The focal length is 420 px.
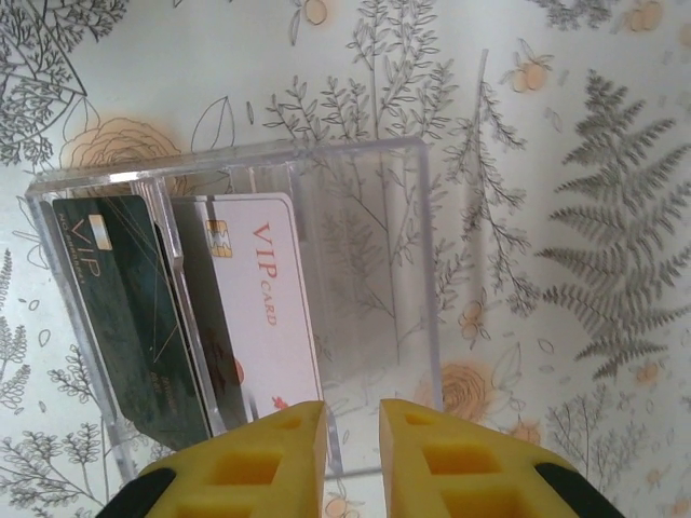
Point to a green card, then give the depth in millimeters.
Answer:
(113, 313), 136 millimeters

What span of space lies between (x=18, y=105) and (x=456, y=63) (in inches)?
6.14

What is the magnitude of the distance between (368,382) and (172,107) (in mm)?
139

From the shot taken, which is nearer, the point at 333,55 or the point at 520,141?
the point at 333,55

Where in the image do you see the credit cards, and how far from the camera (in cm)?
(206,313), 13.5 cm

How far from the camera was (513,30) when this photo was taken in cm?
16.9

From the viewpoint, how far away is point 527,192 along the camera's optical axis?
7.43 inches

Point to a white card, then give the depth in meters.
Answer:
[265,297], 0.122 meters

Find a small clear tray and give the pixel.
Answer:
[429, 281]

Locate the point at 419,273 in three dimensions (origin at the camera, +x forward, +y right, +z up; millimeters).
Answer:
(186, 31, -7)

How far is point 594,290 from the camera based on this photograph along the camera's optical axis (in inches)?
8.35

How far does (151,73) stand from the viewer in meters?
0.143

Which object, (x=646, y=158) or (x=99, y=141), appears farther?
(x=646, y=158)

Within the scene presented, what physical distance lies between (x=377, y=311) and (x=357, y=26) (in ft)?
0.373

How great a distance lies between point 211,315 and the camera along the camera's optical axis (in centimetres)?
13.4

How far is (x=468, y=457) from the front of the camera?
7.1 centimetres

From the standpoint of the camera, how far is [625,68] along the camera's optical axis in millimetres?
185

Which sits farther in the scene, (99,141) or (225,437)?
(99,141)

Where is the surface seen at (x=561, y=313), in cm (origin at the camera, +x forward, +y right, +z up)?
(21.1, 10.7, -2.8)

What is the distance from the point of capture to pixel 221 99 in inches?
5.91

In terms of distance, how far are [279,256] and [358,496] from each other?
0.512ft
